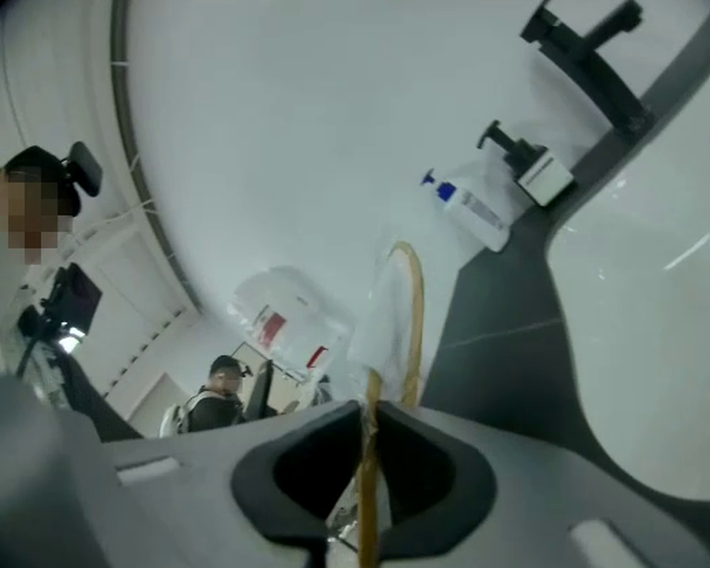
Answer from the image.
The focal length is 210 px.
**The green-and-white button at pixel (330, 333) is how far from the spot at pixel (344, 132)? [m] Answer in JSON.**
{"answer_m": null}

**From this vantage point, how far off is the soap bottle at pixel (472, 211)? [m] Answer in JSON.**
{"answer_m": 0.289}

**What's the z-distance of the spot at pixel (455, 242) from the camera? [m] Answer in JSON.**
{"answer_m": 0.403}

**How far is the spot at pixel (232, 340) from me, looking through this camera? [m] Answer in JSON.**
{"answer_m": 2.554}

